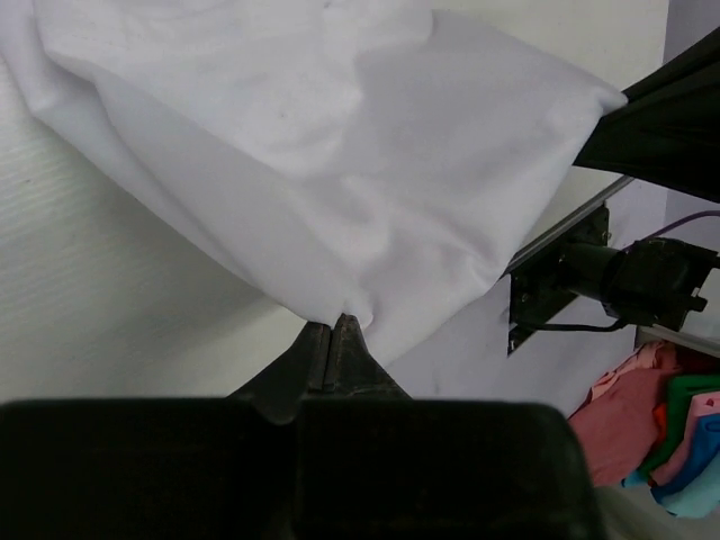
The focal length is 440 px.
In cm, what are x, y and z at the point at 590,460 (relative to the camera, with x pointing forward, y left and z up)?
(76.7, -41.9, -32.7)

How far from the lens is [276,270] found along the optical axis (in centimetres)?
16.4

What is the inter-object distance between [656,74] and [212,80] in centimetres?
20.5

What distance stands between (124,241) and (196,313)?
64 mm

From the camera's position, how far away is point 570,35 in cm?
43.5

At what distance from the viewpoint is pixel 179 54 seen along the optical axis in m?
0.21

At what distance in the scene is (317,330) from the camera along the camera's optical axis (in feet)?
0.41

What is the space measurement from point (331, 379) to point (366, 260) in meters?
0.10

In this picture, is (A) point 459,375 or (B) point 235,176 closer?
(B) point 235,176

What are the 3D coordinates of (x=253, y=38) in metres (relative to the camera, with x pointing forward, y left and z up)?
(0.231, 0.052, 0.124)

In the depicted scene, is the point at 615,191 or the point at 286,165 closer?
the point at 286,165

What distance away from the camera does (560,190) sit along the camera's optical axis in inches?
19.60

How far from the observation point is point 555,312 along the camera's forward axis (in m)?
0.57

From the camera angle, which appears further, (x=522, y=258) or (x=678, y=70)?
(x=522, y=258)

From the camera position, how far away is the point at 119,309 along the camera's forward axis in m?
0.25

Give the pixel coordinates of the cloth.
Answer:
(338, 169)

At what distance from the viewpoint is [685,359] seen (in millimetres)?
745

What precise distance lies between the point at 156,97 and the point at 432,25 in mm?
171
